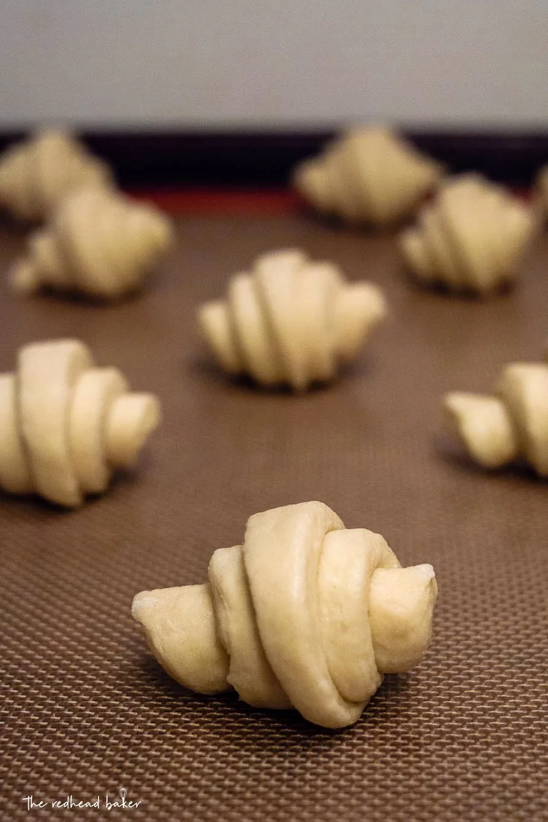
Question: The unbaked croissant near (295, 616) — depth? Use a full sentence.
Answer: Measured from the camera, the unbaked croissant near (295, 616) is 32.0 cm away.

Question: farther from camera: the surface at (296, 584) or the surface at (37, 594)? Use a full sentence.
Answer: As for the surface at (296, 584) and the surface at (37, 594), the farther away is the surface at (37, 594).

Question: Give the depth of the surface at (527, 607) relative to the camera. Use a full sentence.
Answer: The camera is separated from the surface at (527, 607) by 39.5 cm.

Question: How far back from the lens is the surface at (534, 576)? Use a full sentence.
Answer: The surface at (534, 576) appears at a camera distance of 41.0 cm.

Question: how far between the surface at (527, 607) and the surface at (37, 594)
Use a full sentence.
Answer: As the crow flies, the surface at (527, 607) to the surface at (37, 594) is 14.3 cm.

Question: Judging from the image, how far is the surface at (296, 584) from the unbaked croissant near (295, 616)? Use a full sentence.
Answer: The Euclidean distance from the surface at (296, 584) to the unbaked croissant near (295, 616) measures 0.7 cm.

